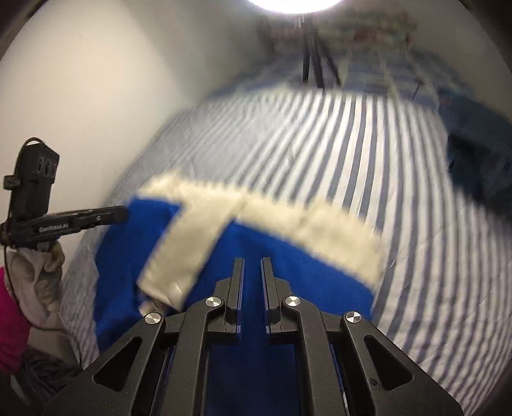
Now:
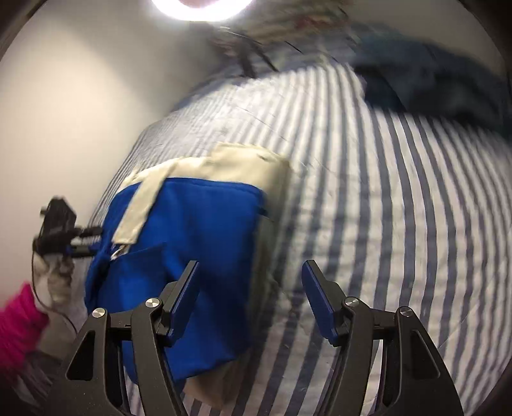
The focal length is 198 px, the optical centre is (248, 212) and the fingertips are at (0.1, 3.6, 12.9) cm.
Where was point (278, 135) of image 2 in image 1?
[360, 189]
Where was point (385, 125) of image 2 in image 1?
[466, 214]
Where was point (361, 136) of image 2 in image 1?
[446, 222]
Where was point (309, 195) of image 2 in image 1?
[395, 289]
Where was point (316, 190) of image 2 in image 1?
[402, 284]
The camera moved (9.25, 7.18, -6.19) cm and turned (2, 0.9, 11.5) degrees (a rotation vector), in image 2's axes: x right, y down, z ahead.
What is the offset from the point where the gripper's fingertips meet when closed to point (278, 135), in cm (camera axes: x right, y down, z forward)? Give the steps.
Same point in image 1: (360, 189)
Lens distortion: too large to triangulate
Depth by eye ≈ 29.4 cm
Right of the camera ≈ 4.7 cm
Down from the camera ≈ -12.2 cm
From the fingertips = (right, down, depth) − fingertips = (4.7, -12.2, 29.4) − (0.1, 3.6, 12.9) = (4.6, -15.8, 16.5) cm
Would the fingertips close on that exact spot? no
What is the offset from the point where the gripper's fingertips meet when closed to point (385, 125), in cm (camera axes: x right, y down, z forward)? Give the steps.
Same point in image 1: (466, 214)
Lens distortion: too large to triangulate
Depth by eye ≈ 20.8 cm
Right of the camera ≈ 19.2 cm
Down from the camera ≈ -12.2 cm
From the fingertips = (right, down, depth) − fingertips = (19.2, -12.2, 20.8) − (0.1, 3.6, 12.9) = (19.1, -15.8, 7.9) cm
Would the fingertips close on that exact spot? no
